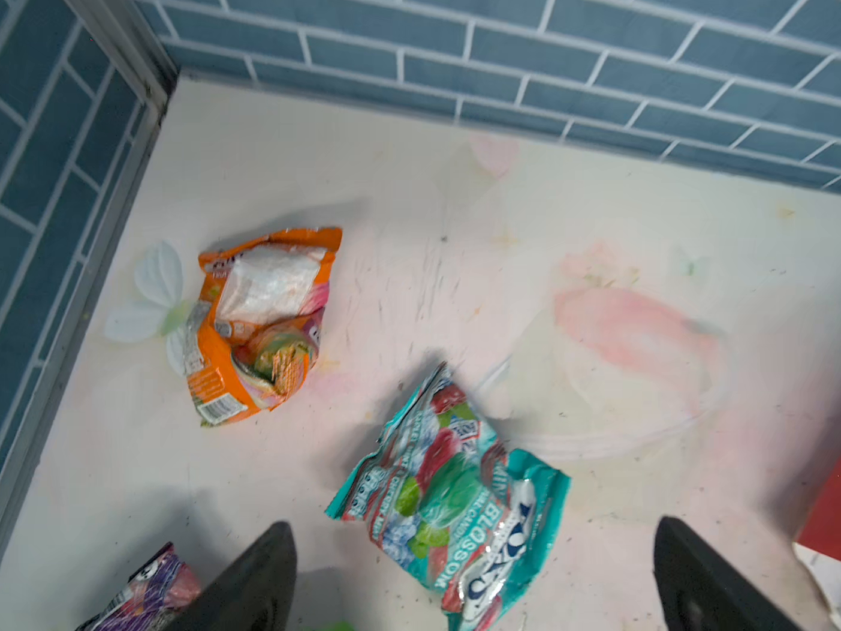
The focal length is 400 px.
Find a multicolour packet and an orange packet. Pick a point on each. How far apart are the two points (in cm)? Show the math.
Multicolour packet: at (458, 504), depth ≈ 25.9 cm
Orange packet: at (226, 392), depth ≈ 27.1 cm
Gap across the image ≈ 16.9 cm
Depth gap = 27.1 - 25.9 = 1.2 cm
Distance = √(gap across the image² + depth gap²) = √(16.9² + 1.2²) = 16.9 cm
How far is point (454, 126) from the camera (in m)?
0.413
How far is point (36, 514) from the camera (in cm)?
27.4
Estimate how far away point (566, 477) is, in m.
0.269
